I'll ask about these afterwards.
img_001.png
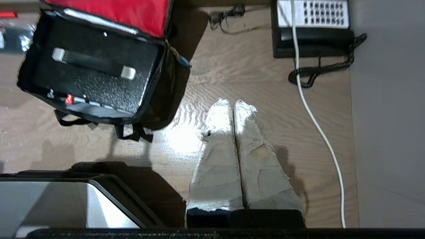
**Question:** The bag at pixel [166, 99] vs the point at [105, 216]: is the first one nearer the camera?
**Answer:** No.

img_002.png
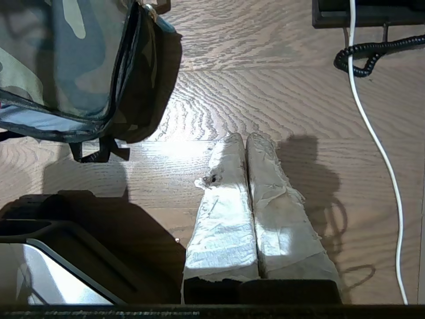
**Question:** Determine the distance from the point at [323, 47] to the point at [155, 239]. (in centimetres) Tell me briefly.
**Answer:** They're about 49.3 cm apart.

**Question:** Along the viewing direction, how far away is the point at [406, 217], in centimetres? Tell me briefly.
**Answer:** Depth: 54.7 cm.

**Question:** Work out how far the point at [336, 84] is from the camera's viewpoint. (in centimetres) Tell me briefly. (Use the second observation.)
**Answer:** Estimated at 52.8 cm.

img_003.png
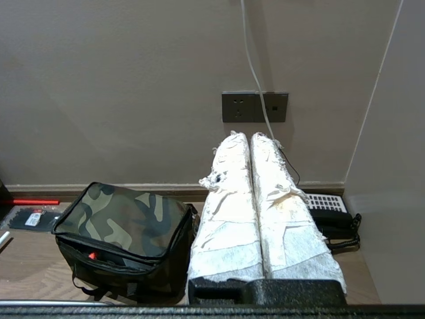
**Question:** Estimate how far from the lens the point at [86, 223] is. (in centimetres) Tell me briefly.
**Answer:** Maybe 74.3 cm.

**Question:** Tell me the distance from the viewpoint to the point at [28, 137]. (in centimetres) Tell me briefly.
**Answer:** About 89.0 cm from the camera.

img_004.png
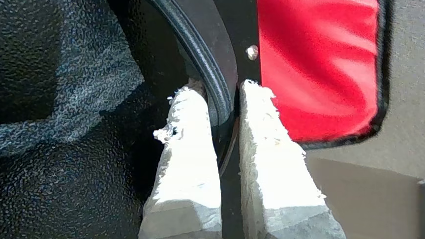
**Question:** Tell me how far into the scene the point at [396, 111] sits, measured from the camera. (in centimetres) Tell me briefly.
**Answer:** It's about 30.9 cm away.

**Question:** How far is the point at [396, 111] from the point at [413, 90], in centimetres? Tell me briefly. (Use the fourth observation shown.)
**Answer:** They're about 3.0 cm apart.

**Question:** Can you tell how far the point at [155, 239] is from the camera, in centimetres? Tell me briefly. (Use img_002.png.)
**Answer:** About 58.2 cm from the camera.

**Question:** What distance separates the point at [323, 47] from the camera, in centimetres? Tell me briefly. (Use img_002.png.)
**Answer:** The point at [323, 47] sits about 52.3 cm away.

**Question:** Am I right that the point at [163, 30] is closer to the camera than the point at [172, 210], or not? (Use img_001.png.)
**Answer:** Yes.

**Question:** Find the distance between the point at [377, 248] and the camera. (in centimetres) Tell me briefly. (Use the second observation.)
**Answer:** Maybe 55.7 cm.

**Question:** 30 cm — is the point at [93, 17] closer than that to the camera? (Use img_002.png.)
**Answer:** No.

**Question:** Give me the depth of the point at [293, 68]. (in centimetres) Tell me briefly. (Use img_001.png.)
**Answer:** The depth is 62.2 cm.

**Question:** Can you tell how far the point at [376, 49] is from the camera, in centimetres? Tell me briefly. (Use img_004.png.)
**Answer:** Maybe 27.9 cm.

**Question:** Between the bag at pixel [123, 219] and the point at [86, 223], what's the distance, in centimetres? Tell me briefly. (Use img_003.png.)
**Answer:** approx 9.2 cm

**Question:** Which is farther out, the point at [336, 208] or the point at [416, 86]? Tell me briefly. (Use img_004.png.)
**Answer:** That's the point at [336, 208].

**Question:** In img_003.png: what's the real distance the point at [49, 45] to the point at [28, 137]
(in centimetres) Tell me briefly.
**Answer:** They're about 32.2 cm apart.

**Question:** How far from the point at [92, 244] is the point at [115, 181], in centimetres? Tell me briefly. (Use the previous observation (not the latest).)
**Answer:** They're about 32.0 cm apart.

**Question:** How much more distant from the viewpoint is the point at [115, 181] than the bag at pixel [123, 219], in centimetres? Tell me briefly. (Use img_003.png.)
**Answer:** Depth difference is 24.6 cm.

